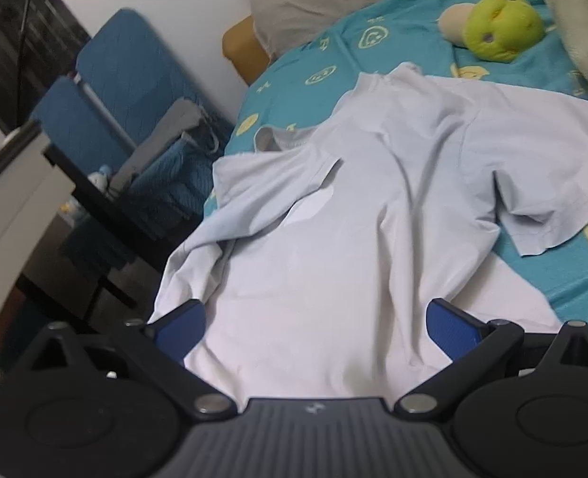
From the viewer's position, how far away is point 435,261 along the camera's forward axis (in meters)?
0.239

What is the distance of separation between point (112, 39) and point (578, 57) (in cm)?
144.7

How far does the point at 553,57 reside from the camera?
32.2 centimetres

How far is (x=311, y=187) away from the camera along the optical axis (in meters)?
0.379

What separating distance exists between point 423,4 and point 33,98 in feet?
5.951

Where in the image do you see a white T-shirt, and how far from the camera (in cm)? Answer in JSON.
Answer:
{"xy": [358, 219], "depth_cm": 30.6}

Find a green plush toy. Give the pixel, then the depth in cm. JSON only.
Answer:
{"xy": [501, 26], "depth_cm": 35.7}

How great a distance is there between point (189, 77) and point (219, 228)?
1108 mm

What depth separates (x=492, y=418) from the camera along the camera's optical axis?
0.165ft

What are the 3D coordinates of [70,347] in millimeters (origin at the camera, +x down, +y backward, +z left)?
(26, -69, 54)

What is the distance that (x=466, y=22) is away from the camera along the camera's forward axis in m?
0.399

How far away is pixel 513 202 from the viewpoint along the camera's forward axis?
0.726 ft

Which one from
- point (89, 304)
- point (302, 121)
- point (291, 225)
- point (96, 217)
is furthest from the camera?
point (89, 304)

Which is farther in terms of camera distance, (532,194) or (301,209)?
(301,209)

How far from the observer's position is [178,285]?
37.3 centimetres

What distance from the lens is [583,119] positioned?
23.0 centimetres

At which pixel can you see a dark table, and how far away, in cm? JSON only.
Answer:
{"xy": [88, 190], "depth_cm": 77.0}

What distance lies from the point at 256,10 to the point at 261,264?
94.3 cm

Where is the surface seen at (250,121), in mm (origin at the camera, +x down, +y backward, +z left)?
(-264, -766, 102)

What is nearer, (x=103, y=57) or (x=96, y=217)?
(x=96, y=217)
